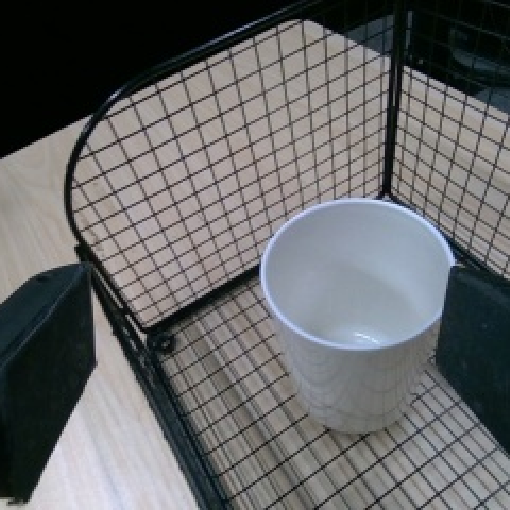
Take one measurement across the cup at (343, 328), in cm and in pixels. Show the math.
Physical size: about 11.1 cm
Opposite edges: (323, 424), (370, 199)
Apparent size = sqrt((370 - 323)^2 + (424 - 199)^2) = 230 px
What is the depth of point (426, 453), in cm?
23.1
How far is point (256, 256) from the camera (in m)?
0.338
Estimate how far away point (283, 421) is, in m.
0.256
